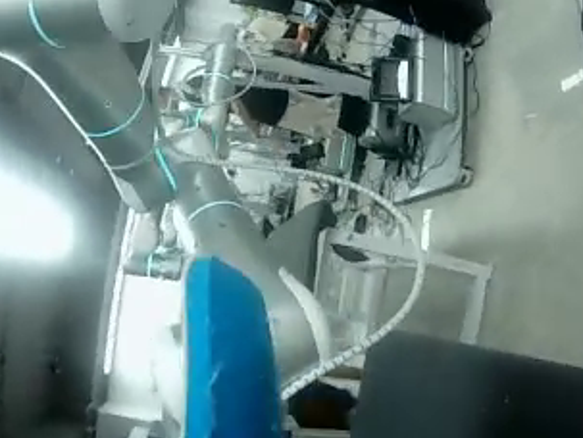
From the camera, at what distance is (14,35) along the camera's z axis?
0.30 m

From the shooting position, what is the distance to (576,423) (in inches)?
9.85

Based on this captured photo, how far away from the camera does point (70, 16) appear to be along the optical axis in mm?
298

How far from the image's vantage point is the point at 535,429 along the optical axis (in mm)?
296

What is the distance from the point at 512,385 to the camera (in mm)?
355

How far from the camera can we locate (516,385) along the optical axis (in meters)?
0.35

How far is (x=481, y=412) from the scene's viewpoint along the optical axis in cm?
39.3

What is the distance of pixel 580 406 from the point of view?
25.4cm

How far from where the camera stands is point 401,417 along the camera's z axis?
592mm
